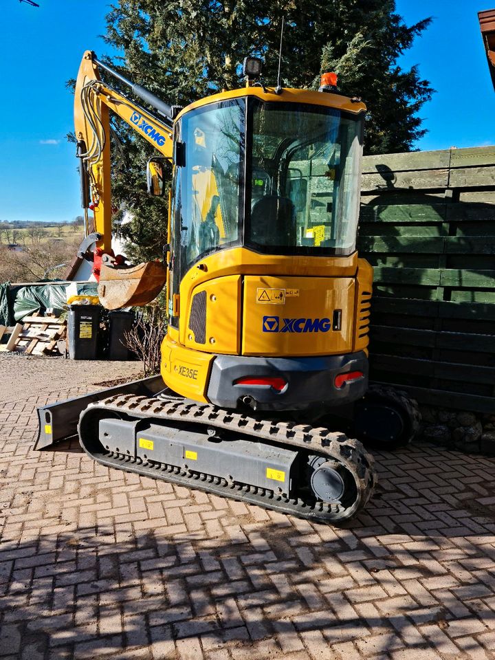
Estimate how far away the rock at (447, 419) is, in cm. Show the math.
Endpoints: (438, 416), (458, 416)
Actual size ≈ 22.7 cm
Size in pixels = 458 - 438 = 20 px
Focal length ≈ 510 px
Depth = focal length * actual size / size in pixels = 510 * 22.7 / 20 = 578.9 cm
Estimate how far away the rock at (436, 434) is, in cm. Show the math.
Endpoints: (423, 434), (450, 434)
Actual size ≈ 31.4 cm
Size in pixels = 450 - 423 = 27 px
Depth = focal length * actual size / size in pixels = 510 * 31.4 / 27 = 593.1 cm
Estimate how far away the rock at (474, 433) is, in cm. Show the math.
Endpoints: (475, 422), (475, 441)
Actual size ≈ 21.9 cm
Size in pixels = 441 - 422 = 19 px
Depth = focal length * actual size / size in pixels = 510 * 21.9 / 19 = 587.8 cm
